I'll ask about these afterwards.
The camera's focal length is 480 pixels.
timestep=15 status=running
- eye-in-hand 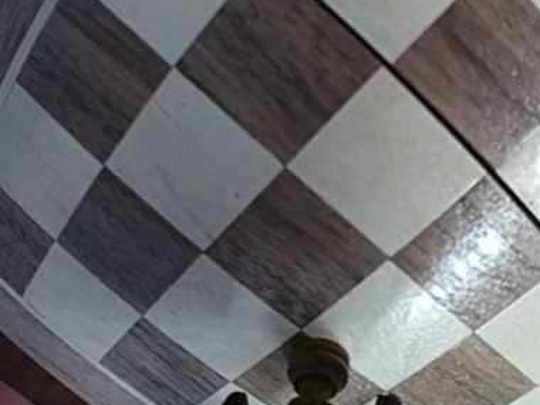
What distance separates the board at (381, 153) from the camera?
From the viewpoint of this photo, the board at (381, 153) is 3.7 in away.
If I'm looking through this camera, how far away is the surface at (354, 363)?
Relative to the camera, the surface at (354, 363) sits at a depth of 4.6 in.
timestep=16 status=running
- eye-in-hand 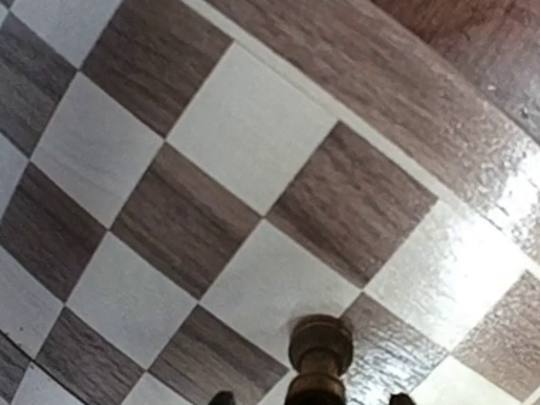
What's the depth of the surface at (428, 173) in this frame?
The depth of the surface at (428, 173) is 4.2 in.
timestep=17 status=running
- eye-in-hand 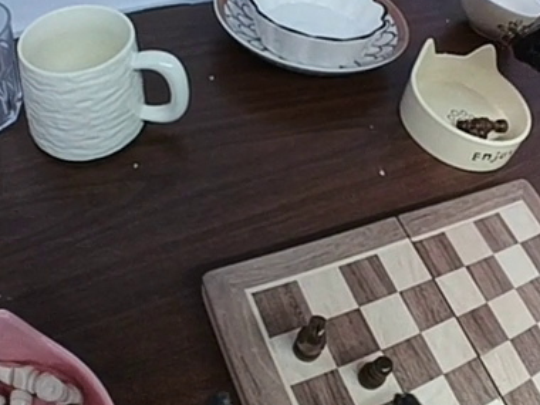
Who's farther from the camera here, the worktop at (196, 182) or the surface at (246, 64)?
Checking the worktop at (196, 182) against the surface at (246, 64), the farther from the camera turns out to be the surface at (246, 64).
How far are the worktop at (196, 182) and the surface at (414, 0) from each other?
The 3D distance between the worktop at (196, 182) and the surface at (414, 0) comes to 16.7 in.
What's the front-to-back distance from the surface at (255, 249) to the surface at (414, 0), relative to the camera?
The extra depth of the surface at (414, 0) over the surface at (255, 249) is 10.0 in.
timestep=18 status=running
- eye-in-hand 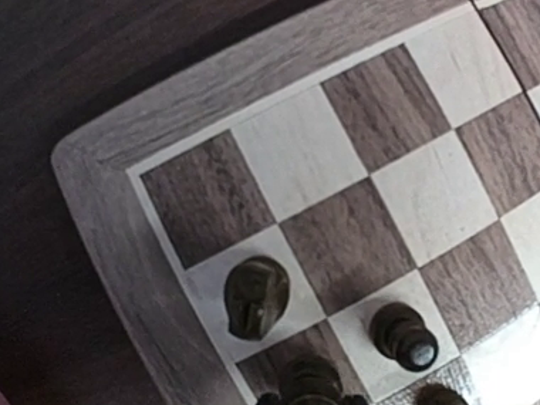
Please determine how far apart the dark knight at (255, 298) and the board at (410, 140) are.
From the dark knight at (255, 298) to the board at (410, 140) it is 2.7 in.
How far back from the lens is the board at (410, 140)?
In this image, the depth of the board at (410, 140) is roughly 5.3 in.
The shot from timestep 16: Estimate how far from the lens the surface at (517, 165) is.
The picture puts the surface at (517, 165) at a depth of 4.1 in.
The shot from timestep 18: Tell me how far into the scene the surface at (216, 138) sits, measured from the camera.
The camera's distance to the surface at (216, 138) comes out to 5.4 in.
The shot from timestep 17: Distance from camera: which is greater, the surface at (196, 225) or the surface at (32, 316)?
Checking the surface at (196, 225) against the surface at (32, 316), the farther from the camera turns out to be the surface at (196, 225).
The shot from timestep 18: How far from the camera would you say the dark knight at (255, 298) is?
The camera's distance to the dark knight at (255, 298) comes out to 3.9 in.
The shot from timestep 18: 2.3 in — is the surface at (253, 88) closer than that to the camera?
no
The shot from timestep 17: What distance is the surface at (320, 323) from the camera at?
The camera sees the surface at (320, 323) at a depth of 9.7 in.
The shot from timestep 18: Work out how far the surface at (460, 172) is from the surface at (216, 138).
A string stretched from the surface at (460, 172) to the surface at (216, 138) would measure 2.8 in.
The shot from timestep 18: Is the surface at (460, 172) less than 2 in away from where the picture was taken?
no
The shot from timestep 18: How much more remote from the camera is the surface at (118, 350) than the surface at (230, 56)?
Measured from the camera, the surface at (118, 350) sits behind the surface at (230, 56) by 0.9 in.
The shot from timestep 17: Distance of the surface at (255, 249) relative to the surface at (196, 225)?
The real-world distance between the surface at (196, 225) and the surface at (255, 249) is approximately 1.8 in.
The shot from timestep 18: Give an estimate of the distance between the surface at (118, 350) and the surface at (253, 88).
The estimated distance from the surface at (253, 88) to the surface at (118, 350) is 4.0 in.
